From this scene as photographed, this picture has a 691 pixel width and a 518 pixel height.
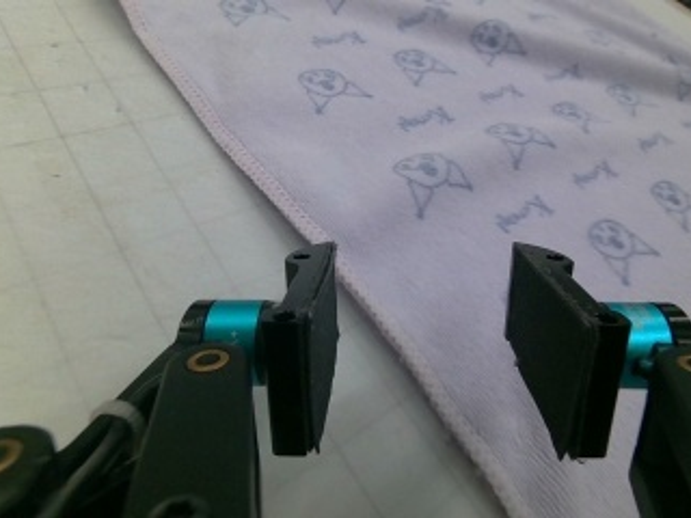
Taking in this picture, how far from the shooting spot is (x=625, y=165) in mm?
210

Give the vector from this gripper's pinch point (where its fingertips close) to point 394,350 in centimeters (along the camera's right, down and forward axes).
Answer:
(-0.6, 1.7, 0.6)

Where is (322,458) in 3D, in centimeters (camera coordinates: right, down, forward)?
(-0.5, 4.5, 10.5)

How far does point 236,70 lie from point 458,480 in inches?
6.26

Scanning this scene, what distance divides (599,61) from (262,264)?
0.252 meters

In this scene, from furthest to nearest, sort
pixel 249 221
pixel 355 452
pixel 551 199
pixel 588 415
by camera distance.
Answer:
pixel 551 199
pixel 249 221
pixel 355 452
pixel 588 415

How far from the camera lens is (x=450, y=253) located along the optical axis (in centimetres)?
14.7

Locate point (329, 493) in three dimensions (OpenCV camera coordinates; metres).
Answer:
(-0.003, 0.050, 0.101)

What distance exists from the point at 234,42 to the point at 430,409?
0.528 ft

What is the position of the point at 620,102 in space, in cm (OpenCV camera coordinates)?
(15.4, -8.8, 25.0)

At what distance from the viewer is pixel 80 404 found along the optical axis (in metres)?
0.101

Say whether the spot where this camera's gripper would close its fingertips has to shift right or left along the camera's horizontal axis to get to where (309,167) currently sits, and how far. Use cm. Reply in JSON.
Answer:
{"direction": "left", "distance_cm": 3.0}

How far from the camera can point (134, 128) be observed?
0.153 m

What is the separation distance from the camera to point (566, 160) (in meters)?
0.199

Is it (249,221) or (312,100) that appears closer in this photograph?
(249,221)

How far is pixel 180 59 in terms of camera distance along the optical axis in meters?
0.177

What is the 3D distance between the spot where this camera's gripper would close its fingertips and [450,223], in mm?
54

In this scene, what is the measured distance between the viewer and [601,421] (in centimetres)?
6.8

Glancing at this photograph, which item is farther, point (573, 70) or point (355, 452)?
point (573, 70)

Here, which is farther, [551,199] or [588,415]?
[551,199]

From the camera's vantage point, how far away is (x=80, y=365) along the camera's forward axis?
0.106m

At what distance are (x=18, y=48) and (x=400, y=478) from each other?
18.1cm

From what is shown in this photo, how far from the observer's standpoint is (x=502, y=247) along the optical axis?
0.519 ft

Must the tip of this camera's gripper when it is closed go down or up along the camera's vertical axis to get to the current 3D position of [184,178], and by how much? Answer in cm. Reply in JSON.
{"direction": "up", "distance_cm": 3.1}

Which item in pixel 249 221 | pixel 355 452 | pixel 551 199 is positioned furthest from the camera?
pixel 551 199

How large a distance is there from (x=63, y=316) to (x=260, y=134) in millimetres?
84

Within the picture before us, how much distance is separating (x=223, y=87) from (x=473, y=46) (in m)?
0.141
